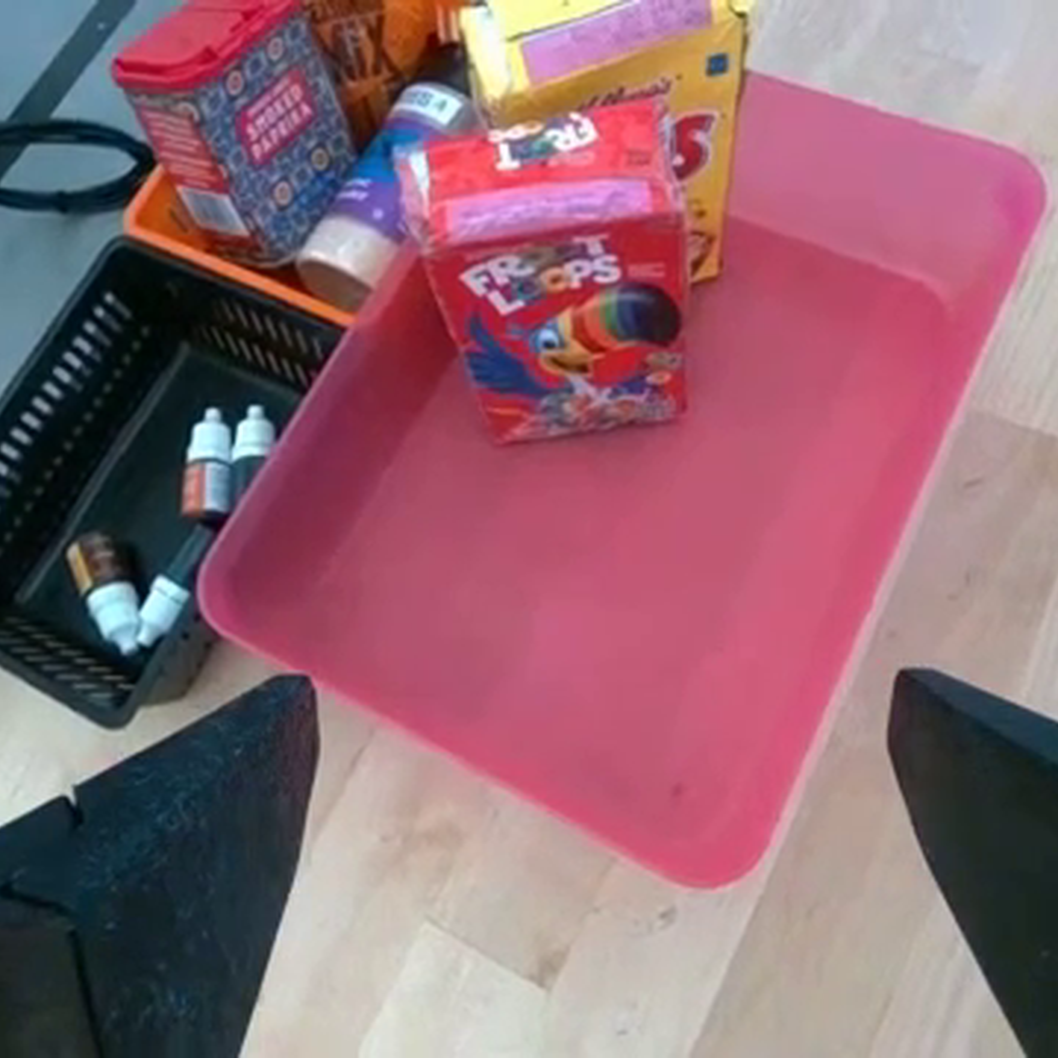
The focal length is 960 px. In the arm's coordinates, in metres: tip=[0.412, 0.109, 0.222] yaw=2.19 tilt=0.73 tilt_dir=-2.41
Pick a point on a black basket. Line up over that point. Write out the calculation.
Black basket: pixel (168, 342)
Spot straight below the gripper: (608, 832)
Error right in the image ≈ -0.171 m
Error up in the image ≈ 0.197 m
Image right, in the arm's axes = (cos(yaw), sin(yaw)) = (cos(2.19), sin(2.19)) = (-0.580, 0.814)
Image up, in the arm's axes = (-sin(yaw), cos(yaw)) = (-0.814, -0.580)
Move = error right * image right + error up * image up = -0.171 * (-0.580, 0.814) + 0.197 * (-0.814, -0.580) = (-0.061, -0.253) m
New position = tip + move = (0.412, 0.109) + (-0.061, -0.253) = (0.351, -0.144) m
Length of the move = sqrt((-0.061)^2 + (-0.253)^2) = 0.260 m
Lined up already (within 0.02 m)? 0.260 >= 0.02, so no
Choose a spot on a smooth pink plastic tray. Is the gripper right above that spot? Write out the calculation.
Smooth pink plastic tray: pixel (580, 601)
Spot straight below the gripper: (608, 832)
Error right in the image ≈ -0.007 m
Error up in the image ≈ 0.083 m
Image right, in the arm's axes = (cos(yaw), sin(yaw)) = (cos(2.19), sin(2.19)) = (-0.580, 0.814)
Image up, in the arm's axes = (-sin(yaw), cos(yaw)) = (-0.814, -0.580)
Move = error right * image right + error up * image up = -0.007 * (-0.580, 0.814) + 0.083 * (-0.814, -0.580) = (-0.064, -0.054) m
New position = tip + move = (0.412, 0.109) + (-0.064, -0.054) = (0.348, 0.055) m
Length of the move = sqrt((-0.064)^2 + (-0.054)^2) = 0.084 m
Lined up (within 0.02 m)? 0.084 >= 0.02, so no
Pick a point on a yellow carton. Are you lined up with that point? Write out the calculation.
Yellow carton: pixel (562, 54)
Spot straight below the gripper: (608, 832)
Error right in the image ≈ -0.003 m
Error up in the image ≈ 0.200 m
Image right, in the arm's axes = (cos(yaw), sin(yaw)) = (cos(2.19), sin(2.19)) = (-0.580, 0.814)
Image up, in the arm's axes = (-sin(yaw), cos(yaw)) = (-0.814, -0.580)
Move = error right * image right + error up * image up = -0.003 * (-0.580, 0.814) + 0.200 * (-0.814, -0.580) = (-0.161, -0.118) m
New position = tip + move = (0.412, 0.109) + (-0.161, -0.118) = (0.251, -0.009) m
Length of the move = sqrt((-0.161)^2 + (-0.118)^2) = 0.200 m
Lined up (within 0.02 m)? 0.200 >= 0.02, so no
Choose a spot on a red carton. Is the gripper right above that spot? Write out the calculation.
Red carton: pixel (548, 216)
Spot straight below the gripper: (608, 832)
Error right in the image ≈ -0.008 m
Error up in the image ≈ 0.147 m
Image right, in the arm's axes = (cos(yaw), sin(yaw)) = (cos(2.19), sin(2.19)) = (-0.580, 0.814)
Image up, in the arm's axes = (-sin(yaw), cos(yaw)) = (-0.814, -0.580)
Move = error right * image right + error up * image up = -0.008 * (-0.580, 0.814) + 0.147 * (-0.814, -0.580) = (-0.115, -0.092) m
New position = tip + move = (0.412, 0.109) + (-0.115, -0.092) = (0.297, 0.017) m
Length of the move = sqrt((-0.115)^2 + (-0.092)^2) = 0.147 m
Lined up (within 0.02 m)? 0.147 >= 0.02, so no
